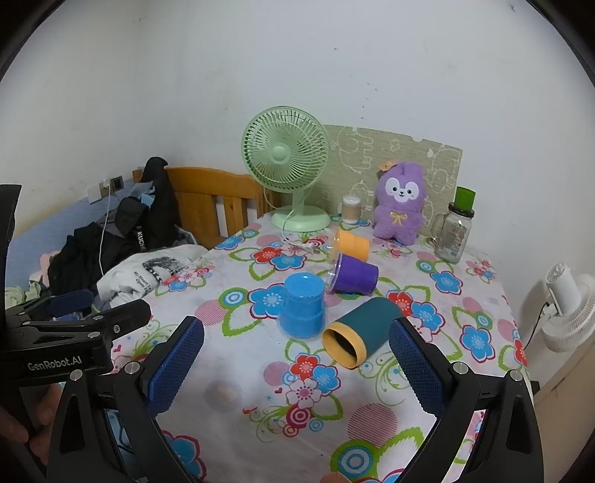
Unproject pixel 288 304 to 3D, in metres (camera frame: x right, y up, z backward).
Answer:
(-0.009, -0.064, -0.290)

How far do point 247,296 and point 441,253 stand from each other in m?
0.469

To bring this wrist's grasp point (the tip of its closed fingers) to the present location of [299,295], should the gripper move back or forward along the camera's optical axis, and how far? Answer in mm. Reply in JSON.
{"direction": "forward", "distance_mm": 148}

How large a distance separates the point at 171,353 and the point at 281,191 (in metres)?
0.530

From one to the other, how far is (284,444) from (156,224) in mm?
949

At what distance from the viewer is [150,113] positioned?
2.752ft

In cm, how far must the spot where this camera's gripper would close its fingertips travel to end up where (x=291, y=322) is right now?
17.4

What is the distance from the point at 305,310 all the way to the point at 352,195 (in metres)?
0.488

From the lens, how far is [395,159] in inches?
22.18

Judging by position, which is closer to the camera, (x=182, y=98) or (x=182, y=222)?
(x=182, y=98)

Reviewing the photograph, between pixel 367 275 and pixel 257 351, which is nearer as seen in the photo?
pixel 257 351

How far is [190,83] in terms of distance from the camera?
68.6 cm

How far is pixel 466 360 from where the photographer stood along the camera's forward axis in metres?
0.248

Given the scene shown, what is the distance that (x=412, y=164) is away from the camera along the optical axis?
0.530m

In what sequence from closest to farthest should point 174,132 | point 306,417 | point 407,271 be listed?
point 306,417
point 407,271
point 174,132

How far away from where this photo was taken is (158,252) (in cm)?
68.9

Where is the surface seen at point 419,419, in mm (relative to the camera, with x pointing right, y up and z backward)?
(146, -195, -189)

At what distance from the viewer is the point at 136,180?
1.057 metres

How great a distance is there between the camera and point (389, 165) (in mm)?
551

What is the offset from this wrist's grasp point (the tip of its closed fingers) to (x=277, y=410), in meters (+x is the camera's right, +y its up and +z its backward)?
(-0.021, -0.140, -0.087)

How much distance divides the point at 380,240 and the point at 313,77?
524 mm

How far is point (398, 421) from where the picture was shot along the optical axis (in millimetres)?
192

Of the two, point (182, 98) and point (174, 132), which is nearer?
point (182, 98)

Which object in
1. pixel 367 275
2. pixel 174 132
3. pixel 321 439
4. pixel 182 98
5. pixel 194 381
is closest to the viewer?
pixel 321 439

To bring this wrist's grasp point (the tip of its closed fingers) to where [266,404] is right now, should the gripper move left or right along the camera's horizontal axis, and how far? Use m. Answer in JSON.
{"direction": "left", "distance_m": 0.034}

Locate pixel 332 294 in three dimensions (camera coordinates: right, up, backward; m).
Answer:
(0.065, -0.070, -0.395)

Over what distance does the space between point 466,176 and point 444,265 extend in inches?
10.73
